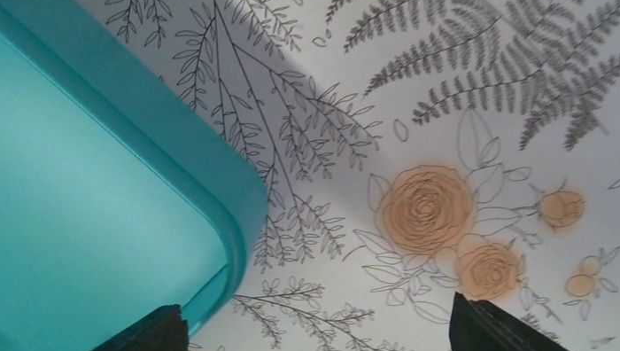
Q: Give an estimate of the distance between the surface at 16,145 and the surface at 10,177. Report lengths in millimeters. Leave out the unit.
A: 14
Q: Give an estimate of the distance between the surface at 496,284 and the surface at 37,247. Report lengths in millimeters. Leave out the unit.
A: 200
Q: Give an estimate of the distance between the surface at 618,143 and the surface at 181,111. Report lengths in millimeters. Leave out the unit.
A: 173
